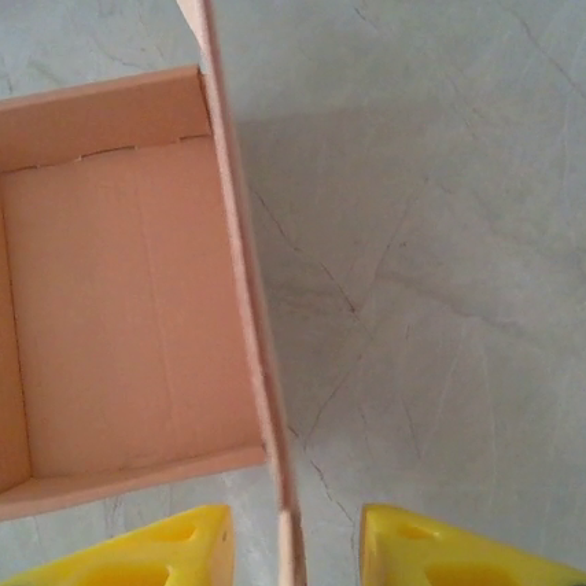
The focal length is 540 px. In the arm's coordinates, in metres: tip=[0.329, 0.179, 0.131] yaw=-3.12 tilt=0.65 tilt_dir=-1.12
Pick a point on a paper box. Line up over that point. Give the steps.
Paper box: pixel (117, 301)
Going straight down, the gripper lands at: (390, 459)
Gap right in the image ~ -0.119 m
Gap up in the image ~ 0.068 m
Image right, in the arm's axes = (cos(yaw), sin(yaw)) = (cos(-3.12), sin(-3.12)) = (-1.000, -0.022)
Image up, in the arm's axes = (-sin(yaw), cos(yaw)) = (0.022, -1.000)
Move = gap right * image right + gap up * image up = -0.119 * (-1.000, -0.022) + 0.068 * (0.022, -1.000) = (0.120, -0.065) m
Target = tip + move = (0.329, 0.179) + (0.120, -0.065) = (0.449, 0.114) m
Distance to move = sqrt(0.120**2 + (-0.065)**2) = 0.136 m
Lined up already (within 0.02 m)? 0.136 >= 0.02, so no
